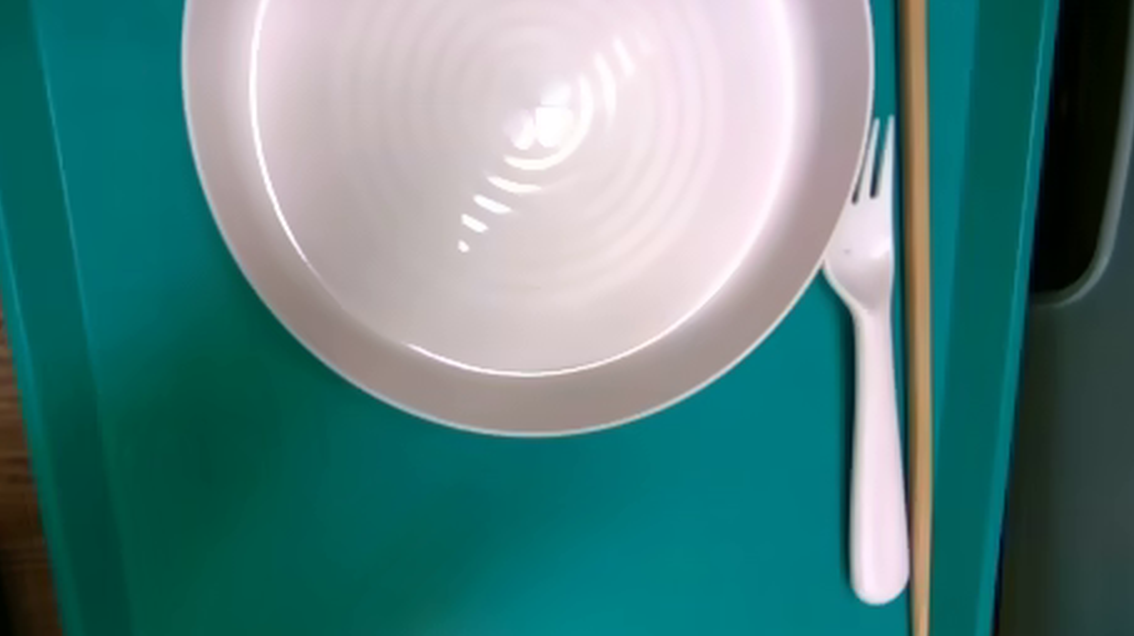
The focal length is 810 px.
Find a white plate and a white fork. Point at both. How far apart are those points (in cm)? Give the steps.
White plate: at (532, 173), depth ~ 23.6 cm
White fork: at (858, 265), depth ~ 25.1 cm
Difference across the image ~ 10.5 cm
Depth difference = 25.1 - 23.6 = 1.5 cm
Distance = sqrt(difference across the image**2 + depth difference**2) = sqrt(10.5**2 + 1.5**2) = 10.6 cm
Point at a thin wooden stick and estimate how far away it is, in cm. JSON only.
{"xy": [925, 584], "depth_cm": 28.6}
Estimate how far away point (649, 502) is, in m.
0.270
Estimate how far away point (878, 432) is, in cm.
26.4
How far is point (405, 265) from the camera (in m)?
0.238
